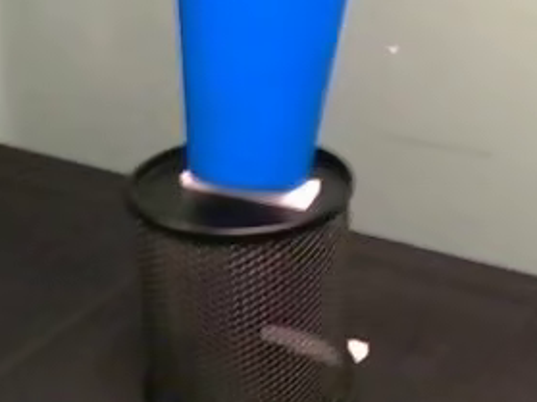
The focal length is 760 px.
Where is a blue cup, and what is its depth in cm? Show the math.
Location: (256, 66)
Endpoints: (182, 61), (332, 72)
Apparent span = √((332 - 182)² + (72 - 61)²) = 150 px
Real span ≈ 5.0 cm
Distance from the camera = focal length · real span / apparent span = 760 · 5.0 / 150 = 25.3 cm
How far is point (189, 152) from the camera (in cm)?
26.7
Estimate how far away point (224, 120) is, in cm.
25.3
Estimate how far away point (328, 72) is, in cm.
26.2
